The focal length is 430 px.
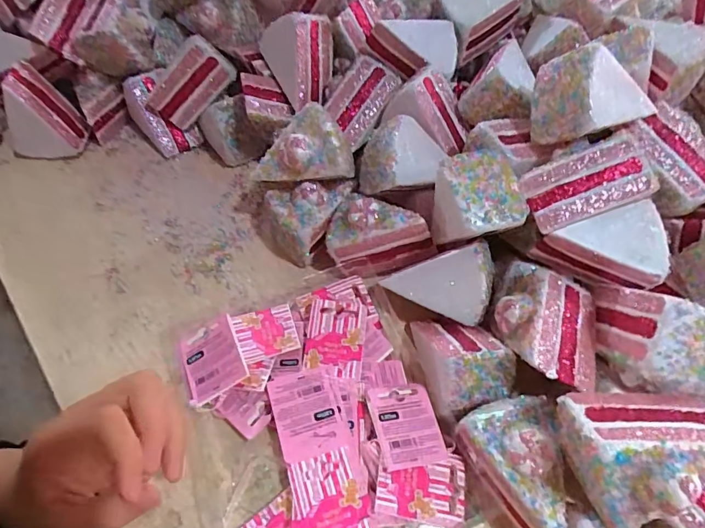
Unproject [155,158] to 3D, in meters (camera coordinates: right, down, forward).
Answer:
(-0.220, -0.118, 0.486)

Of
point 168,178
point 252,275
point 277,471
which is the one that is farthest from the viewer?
point 168,178

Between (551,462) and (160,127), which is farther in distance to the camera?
(160,127)

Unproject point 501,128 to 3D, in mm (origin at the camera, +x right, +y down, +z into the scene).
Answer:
(124, -113, 362)

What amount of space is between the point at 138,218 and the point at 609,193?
0.416 m

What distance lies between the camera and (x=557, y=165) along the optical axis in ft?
1.076

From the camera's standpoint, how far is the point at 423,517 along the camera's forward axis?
0.273 m

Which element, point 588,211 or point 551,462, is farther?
point 588,211

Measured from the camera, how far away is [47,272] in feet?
1.282

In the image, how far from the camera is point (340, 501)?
10.97 inches

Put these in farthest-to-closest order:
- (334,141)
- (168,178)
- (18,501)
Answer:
1. (168,178)
2. (334,141)
3. (18,501)

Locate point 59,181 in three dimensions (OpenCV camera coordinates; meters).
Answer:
(-0.312, -0.088, 0.462)

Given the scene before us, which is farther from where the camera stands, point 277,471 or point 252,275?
point 252,275

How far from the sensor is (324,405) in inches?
12.34

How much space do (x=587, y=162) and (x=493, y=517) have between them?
26.1 cm

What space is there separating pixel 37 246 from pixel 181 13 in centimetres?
28.8

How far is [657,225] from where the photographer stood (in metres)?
0.313

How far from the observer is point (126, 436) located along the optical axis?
225 mm

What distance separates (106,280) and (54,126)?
190 millimetres

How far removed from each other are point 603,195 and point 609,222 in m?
0.020

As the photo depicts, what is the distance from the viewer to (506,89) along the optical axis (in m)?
0.371

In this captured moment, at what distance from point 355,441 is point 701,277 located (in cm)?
27.4

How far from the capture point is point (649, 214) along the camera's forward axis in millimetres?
315
